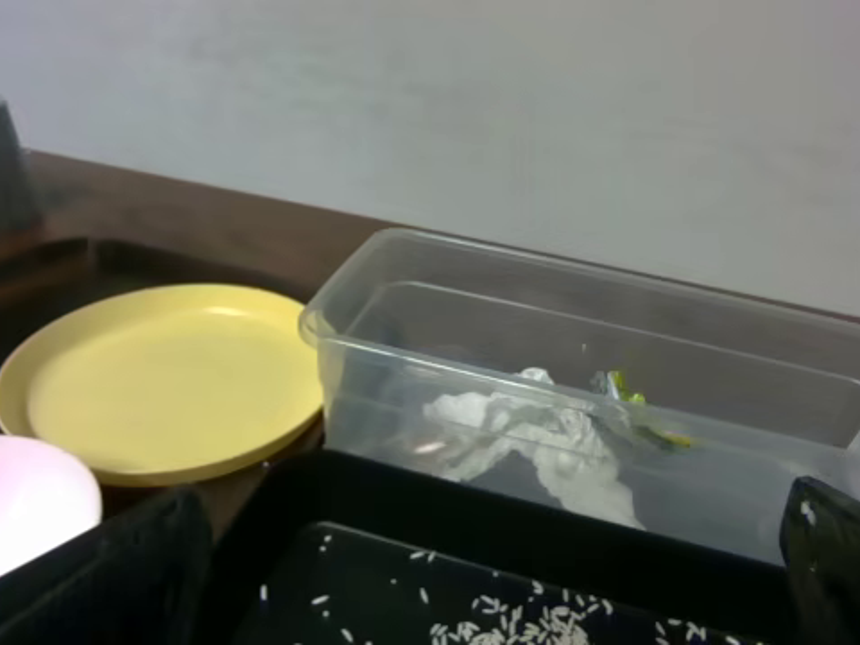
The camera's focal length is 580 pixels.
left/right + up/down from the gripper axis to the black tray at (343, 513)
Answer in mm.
Left 69mm; down 130mm.
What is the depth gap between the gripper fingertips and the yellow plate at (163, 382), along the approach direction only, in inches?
Roughly 9.1in.
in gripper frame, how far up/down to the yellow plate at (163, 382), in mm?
Down 110mm.
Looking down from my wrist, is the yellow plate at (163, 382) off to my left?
Yes.
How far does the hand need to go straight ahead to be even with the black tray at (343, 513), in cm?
Roughly 14.4cm.
